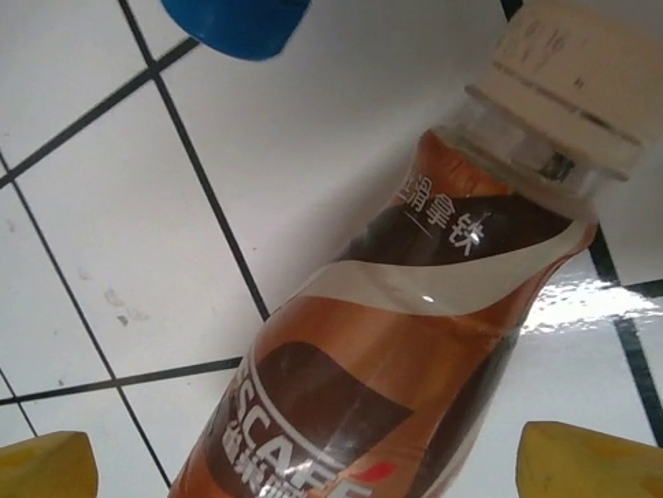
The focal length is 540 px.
Determine whether point (310,316) is positioned farther from the camera than point (558,106).
Options: No | Yes
Answer: Yes
For point (136,61) and point (639,170), which is farther from the camera?
Options: point (639,170) | point (136,61)
Answer: point (136,61)
Find the distance between point (600,78) and the camera.
Options: 0.181 meters | 0.090 meters
Answer: 0.090 meters
I'm checking: point (537,475) further than 0.06 meters from the camera?
Options: Yes | No
Answer: Yes
Distance of point (303,449) from the lens?
Options: 0.408 meters | 0.786 meters | 0.110 meters | 0.211 meters
Answer: 0.110 meters
